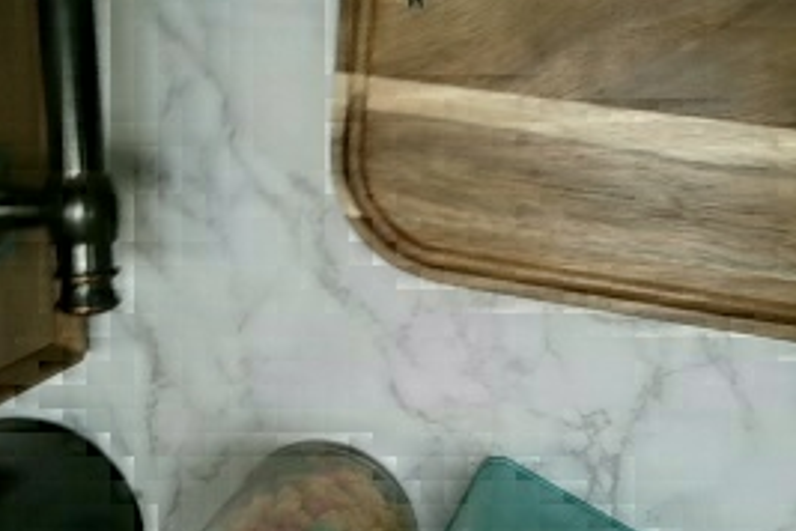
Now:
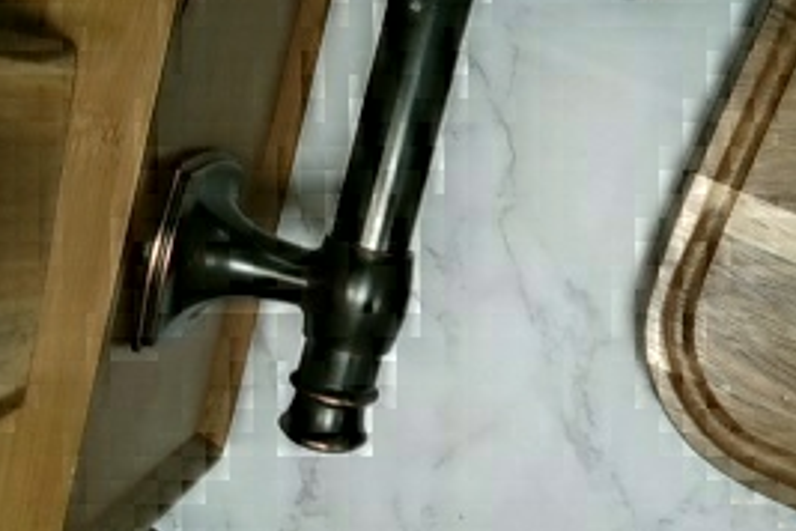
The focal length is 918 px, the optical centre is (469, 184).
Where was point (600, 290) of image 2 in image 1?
[313, 174]
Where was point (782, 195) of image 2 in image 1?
[398, 70]
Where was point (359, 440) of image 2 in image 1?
[116, 302]
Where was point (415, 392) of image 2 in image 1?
[209, 282]
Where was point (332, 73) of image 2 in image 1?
hidden
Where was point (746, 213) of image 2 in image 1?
[378, 90]
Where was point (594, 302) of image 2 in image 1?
[312, 184]
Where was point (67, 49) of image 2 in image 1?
out of view
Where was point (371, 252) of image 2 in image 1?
[74, 178]
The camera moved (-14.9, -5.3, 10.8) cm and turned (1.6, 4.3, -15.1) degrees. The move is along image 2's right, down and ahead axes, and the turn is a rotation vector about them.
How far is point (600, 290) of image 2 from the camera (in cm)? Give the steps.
Same point in image 1: (313, 174)
Lens distortion: small
Corrected for the turn = (313, 174) rotated by (-1.6, -4.3, 15.1) degrees = (247, 149)
Disparity in x = 247 - 600 = -353 px
Pixels from centre = 247 - 469 = -222 px
Depth = (focal length * move right - pixels from centre * move ahead) / disparity = (918 * (-14.9) - (-222) * 10.8) / (-353) = (-13678.2 - (-2397.6)) / (-353) = -11280.6 / (-353) = 32.0 cm
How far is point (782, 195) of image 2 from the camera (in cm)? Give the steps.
Same point in image 1: (398, 70)
Lens distortion: small
Corrected for the turn = (398, 70) rotated by (-1.6, -4.3, 15.1) degrees = (358, 71)
Disparity in x = 358 - 782 = -424 px
Pixels from centre = 358 - 469 = -111 px
Depth = (focal length * move right - pixels from centre * move ahead) / disparity = (918 * (-14.9) - (-111) * 10.8) / (-424) = (-13678.2 - (-1198.8)) / (-424) = -12479.4 / (-424) = 29.4 cm
